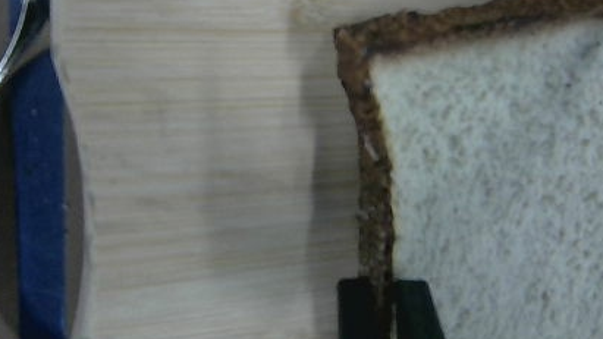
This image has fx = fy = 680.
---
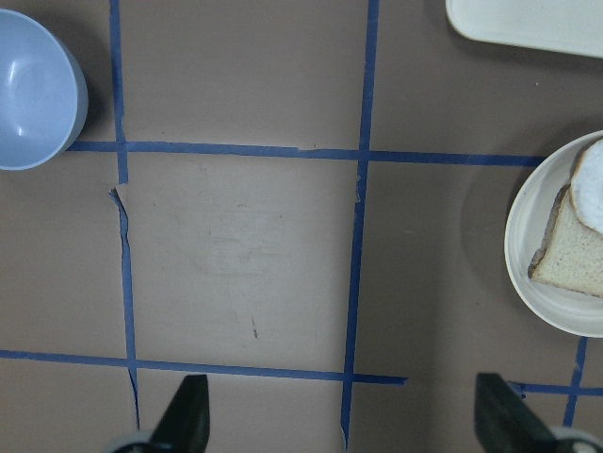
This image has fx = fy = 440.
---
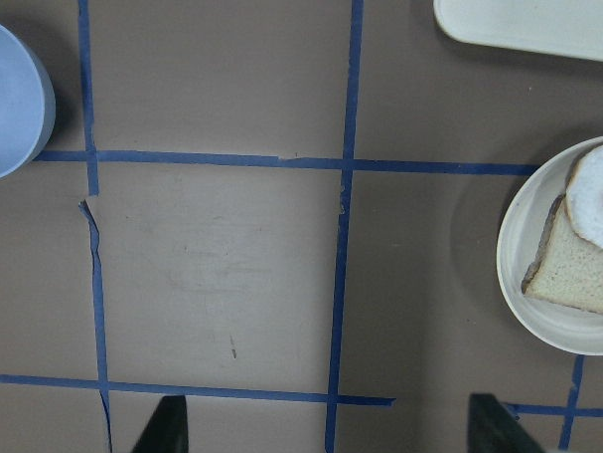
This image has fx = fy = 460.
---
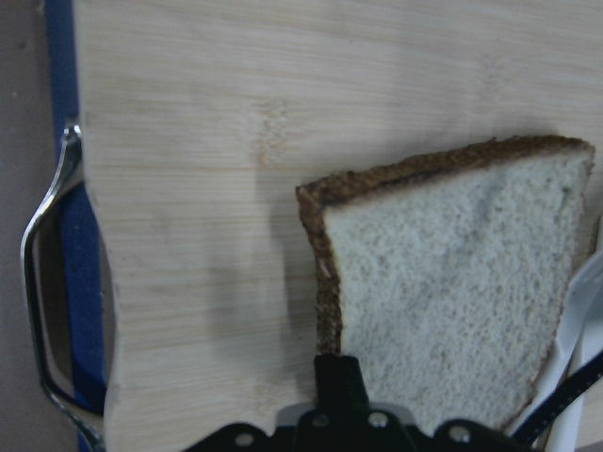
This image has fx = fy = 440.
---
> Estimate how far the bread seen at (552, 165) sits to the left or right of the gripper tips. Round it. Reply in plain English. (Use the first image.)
4 centimetres right to line up with the bread seen at (552, 165).
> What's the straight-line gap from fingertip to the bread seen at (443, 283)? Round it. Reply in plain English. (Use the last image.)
Looks like 5 centimetres.
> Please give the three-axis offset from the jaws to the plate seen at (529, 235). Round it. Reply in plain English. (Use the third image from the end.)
About 20 centimetres right, 2 centimetres up and 27 centimetres forward.
